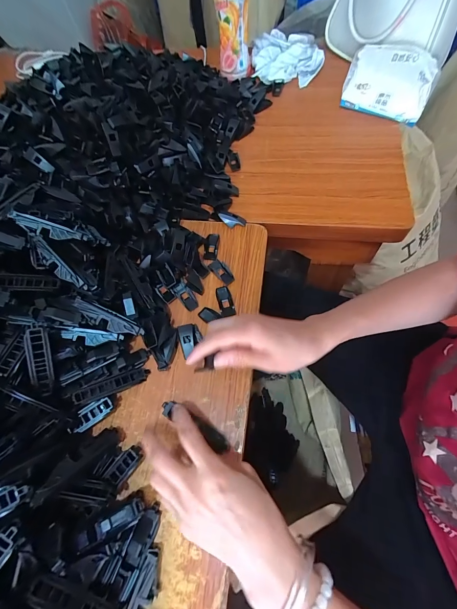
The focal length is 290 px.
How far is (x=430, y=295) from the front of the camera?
1.047 ft

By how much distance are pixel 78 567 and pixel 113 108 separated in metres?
0.507

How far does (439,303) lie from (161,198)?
389 millimetres

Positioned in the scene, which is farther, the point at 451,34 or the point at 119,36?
the point at 119,36

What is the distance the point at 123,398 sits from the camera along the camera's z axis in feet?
1.087

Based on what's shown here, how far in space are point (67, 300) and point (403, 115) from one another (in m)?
0.585

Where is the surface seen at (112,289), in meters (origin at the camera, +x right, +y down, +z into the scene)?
(-0.137, -0.017, 0.341)

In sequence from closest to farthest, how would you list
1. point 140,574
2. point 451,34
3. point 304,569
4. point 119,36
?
point 304,569 < point 140,574 < point 451,34 < point 119,36

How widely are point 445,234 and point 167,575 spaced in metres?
1.326

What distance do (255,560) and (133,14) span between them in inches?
79.70

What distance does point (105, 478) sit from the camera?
280mm

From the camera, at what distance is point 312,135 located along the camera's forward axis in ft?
1.610

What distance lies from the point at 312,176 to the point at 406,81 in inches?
8.37

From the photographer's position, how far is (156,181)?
0.432m

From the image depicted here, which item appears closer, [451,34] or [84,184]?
[84,184]

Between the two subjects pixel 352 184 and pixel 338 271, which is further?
pixel 338 271

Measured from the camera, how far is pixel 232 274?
38.6 cm

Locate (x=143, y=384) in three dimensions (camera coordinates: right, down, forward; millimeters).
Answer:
(-99, 94, 335)

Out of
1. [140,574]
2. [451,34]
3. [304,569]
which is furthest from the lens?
[451,34]

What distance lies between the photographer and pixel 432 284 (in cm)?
32.0

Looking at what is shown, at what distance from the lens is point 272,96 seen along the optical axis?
549mm

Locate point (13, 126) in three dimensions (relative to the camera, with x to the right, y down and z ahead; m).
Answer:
(-0.345, -0.285, 0.460)

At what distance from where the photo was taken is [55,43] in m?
1.276
